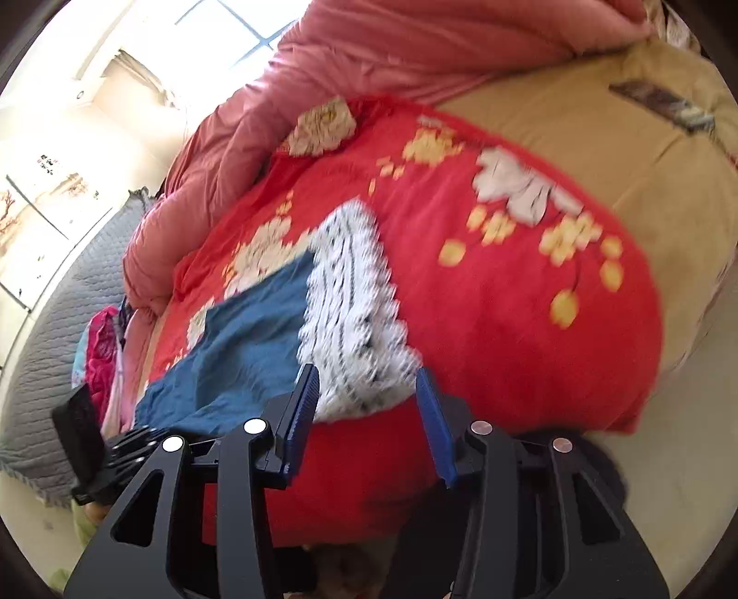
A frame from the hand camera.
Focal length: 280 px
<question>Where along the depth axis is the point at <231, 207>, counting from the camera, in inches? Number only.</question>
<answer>24.2</answer>
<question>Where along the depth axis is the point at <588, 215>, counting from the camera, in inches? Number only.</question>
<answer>5.1</answer>
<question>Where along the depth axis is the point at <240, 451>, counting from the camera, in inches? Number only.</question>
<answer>2.5</answer>
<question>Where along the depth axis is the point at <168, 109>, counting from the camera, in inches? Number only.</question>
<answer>70.4</answer>
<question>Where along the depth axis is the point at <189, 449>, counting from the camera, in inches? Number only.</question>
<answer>2.5</answer>
